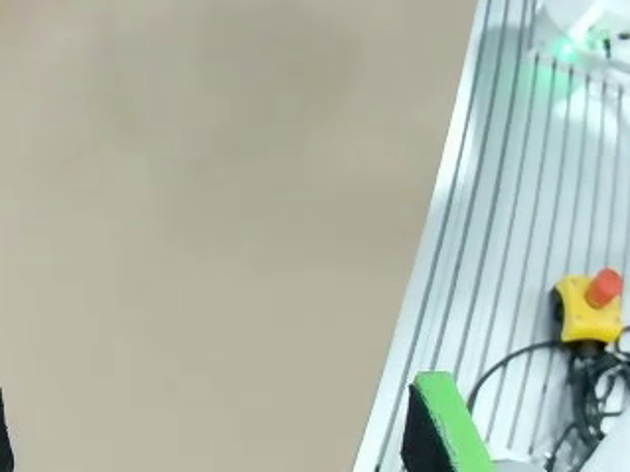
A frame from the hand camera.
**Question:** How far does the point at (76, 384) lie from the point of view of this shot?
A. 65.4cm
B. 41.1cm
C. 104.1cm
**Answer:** A

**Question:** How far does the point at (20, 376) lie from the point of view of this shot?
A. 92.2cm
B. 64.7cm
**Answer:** B

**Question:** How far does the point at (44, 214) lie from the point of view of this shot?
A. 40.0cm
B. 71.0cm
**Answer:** B

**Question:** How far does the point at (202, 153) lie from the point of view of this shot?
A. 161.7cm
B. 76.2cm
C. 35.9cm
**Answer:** B

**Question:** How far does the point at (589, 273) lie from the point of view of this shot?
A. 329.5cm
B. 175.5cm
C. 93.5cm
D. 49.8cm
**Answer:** C

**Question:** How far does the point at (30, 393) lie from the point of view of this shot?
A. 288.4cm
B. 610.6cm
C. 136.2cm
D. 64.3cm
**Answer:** D

